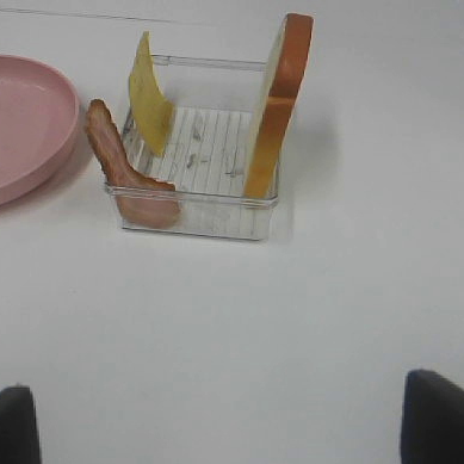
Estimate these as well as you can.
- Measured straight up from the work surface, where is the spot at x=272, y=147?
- 7 centimetres
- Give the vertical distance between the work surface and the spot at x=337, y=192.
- 0 centimetres
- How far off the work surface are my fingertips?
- 24 centimetres
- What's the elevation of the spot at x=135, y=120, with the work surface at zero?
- 4 centimetres
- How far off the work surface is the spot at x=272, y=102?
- 10 centimetres
